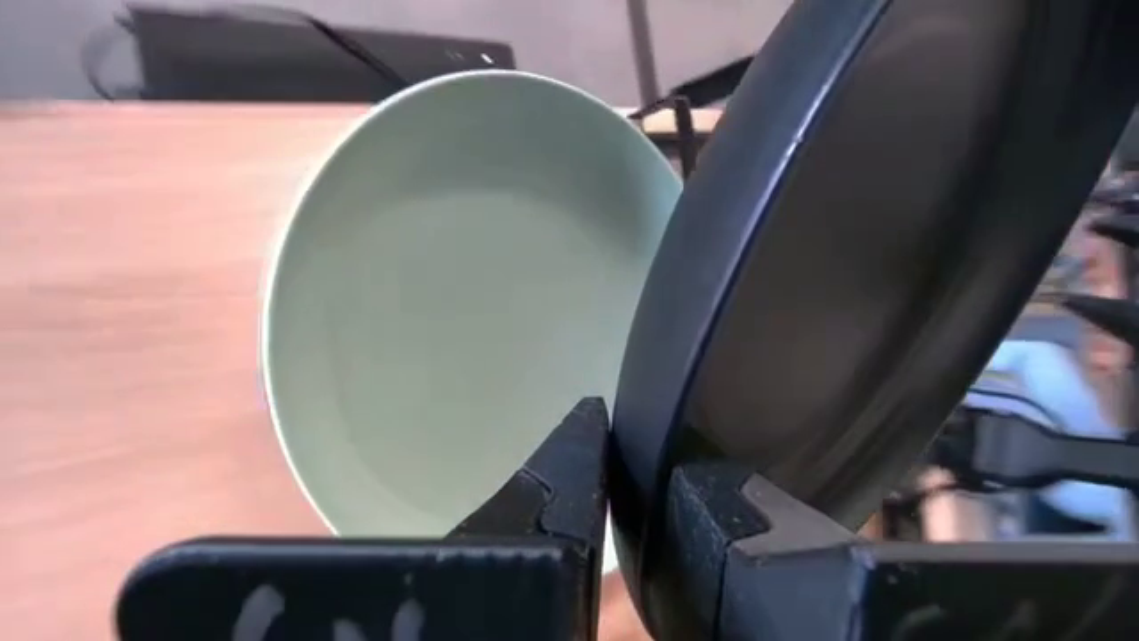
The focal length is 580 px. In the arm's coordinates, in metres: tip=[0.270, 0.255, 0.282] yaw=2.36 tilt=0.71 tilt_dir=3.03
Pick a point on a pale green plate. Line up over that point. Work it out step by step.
Pale green plate: at (468, 246)
Going straight down, the gripper lands at: (412, 396)
Error right in the image ≈ 0.021 m
Error up in the image ≈ 0.059 m
Image right, in the arm's axes = (cos(yaw), sin(yaw)) = (cos(2.36), sin(2.36)) = (-0.710, 0.704)
Image up, in the arm's axes = (-sin(yaw), cos(yaw)) = (-0.704, -0.710)
Move = error right · image right + error up · image up = 0.021 · (-0.710, 0.704) + 0.059 · (-0.704, -0.710) = (-0.056, -0.027) m
Target = tip + move = (0.270, 0.255) + (-0.056, -0.027) = (0.214, 0.228) m
Distance to move = √((-0.056)² + (-0.027)²) = 0.062 m
Lined up to begin with (within 0.02 m)? 0.062 ≥ 0.02, so no
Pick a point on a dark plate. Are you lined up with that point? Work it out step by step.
Dark plate: at (903, 159)
Going straight down, the gripper lands at: (412, 396)
Error right in the image ≈ 0.062 m
Error up in the image ≈ 0.058 m
Image right, in the arm's axes = (cos(yaw), sin(yaw)) = (cos(2.36), sin(2.36)) = (-0.710, 0.704)
Image up, in the arm's axes = (-sin(yaw), cos(yaw)) = (-0.704, -0.710)
Move = error right · image right + error up · image up = 0.062 · (-0.710, 0.704) + 0.058 · (-0.704, -0.710) = (-0.085, 0.002) m
Target = tip + move = (0.270, 0.255) + (-0.085, 0.002) = (0.185, 0.257) m
Distance to move = √((-0.085)² + 0.002²) = 0.085 m
Lined up (within 0.02 m)? 0.085 ≥ 0.02, so no
